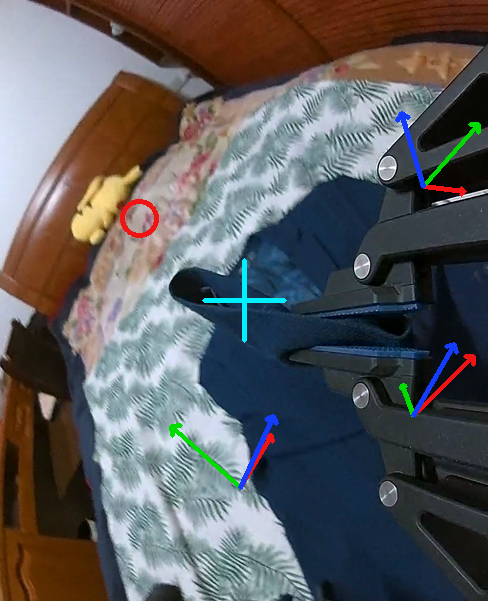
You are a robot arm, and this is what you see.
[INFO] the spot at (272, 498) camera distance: 0.354 m
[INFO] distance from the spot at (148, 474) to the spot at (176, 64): 1.998 m
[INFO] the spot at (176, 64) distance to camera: 1.475 m
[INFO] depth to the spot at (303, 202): 0.555 m
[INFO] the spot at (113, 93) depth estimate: 1.432 m
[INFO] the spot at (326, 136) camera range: 0.595 m
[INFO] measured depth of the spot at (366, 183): 0.454 m
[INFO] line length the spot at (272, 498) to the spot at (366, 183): 0.477 m
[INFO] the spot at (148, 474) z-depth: 0.543 m
